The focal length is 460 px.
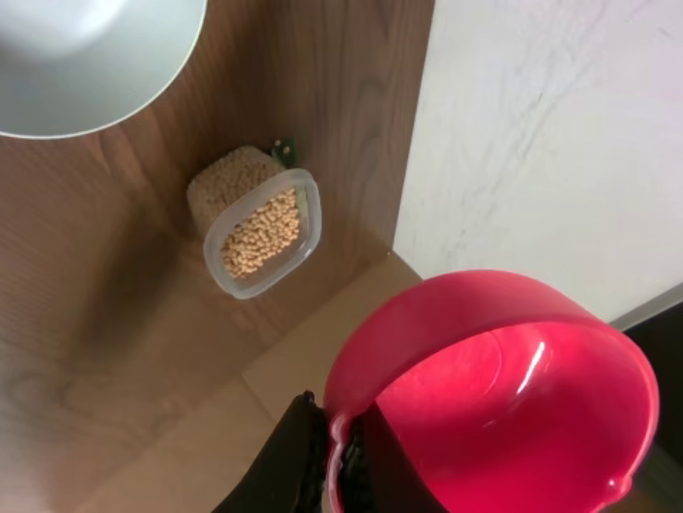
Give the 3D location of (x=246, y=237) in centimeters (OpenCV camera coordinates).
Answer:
(-9.0, -1.8, 44.2)

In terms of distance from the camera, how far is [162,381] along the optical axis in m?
0.696

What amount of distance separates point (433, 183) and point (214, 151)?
385 mm

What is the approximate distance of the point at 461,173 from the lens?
0.625 metres

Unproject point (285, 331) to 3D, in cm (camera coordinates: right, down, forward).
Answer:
(-11.3, 15.0, 92.6)

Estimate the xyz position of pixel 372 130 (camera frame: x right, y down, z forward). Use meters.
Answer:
(0.038, -0.155, 0.571)

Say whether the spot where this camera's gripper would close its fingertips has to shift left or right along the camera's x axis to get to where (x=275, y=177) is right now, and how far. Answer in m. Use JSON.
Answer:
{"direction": "left", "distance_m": 0.053}

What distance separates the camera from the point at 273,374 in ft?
3.030

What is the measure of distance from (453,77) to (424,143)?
5.36 inches

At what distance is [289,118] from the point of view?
1.460ft

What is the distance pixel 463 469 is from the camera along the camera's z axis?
0.122 metres

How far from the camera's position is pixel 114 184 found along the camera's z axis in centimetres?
35.6

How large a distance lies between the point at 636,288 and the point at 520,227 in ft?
0.494

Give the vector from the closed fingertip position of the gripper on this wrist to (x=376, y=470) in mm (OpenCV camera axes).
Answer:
(7, -4, -32)

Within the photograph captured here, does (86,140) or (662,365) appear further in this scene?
(662,365)

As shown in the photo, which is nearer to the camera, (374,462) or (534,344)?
(374,462)

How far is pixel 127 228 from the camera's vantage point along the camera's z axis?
1.316 ft

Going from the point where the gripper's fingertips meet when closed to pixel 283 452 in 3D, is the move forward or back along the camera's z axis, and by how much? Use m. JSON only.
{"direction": "back", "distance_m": 0.027}

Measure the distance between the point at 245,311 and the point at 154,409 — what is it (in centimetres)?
23.5

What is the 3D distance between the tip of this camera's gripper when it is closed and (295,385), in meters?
0.856

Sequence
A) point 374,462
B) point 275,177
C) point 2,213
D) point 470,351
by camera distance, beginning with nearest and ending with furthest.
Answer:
point 374,462 < point 470,351 < point 2,213 < point 275,177

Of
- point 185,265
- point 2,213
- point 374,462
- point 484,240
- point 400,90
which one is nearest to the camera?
point 374,462

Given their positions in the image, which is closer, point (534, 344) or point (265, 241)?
point (534, 344)

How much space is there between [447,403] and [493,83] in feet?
1.428

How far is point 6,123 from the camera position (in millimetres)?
186

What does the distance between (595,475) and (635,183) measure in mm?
387

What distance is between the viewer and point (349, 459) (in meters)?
0.078
